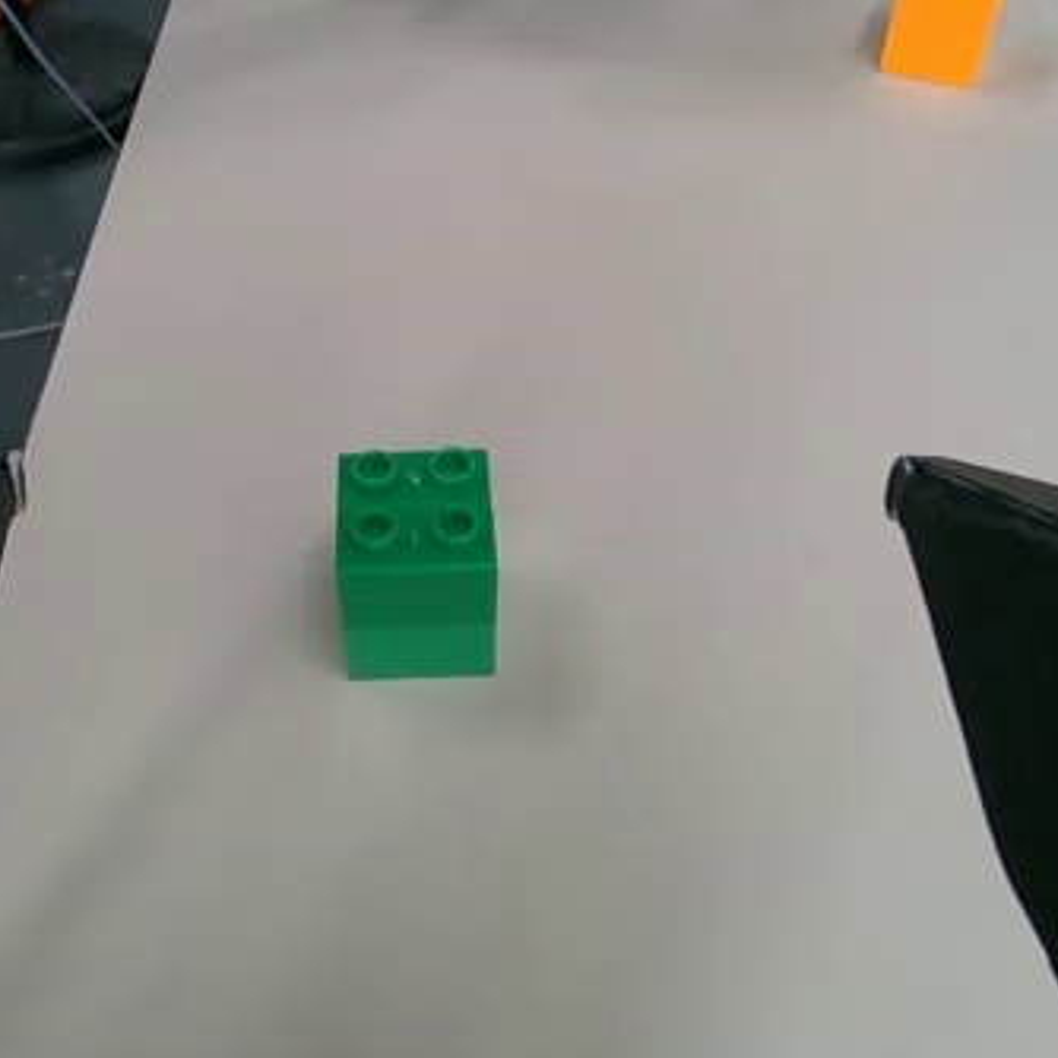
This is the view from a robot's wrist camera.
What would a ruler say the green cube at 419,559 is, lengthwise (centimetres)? About 4.6 cm
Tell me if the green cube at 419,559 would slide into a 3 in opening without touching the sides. Yes
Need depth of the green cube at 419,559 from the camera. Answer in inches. About 9.1 in
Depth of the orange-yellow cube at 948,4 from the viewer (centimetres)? About 39.3 cm
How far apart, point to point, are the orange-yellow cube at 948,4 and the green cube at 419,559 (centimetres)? About 28.1 cm
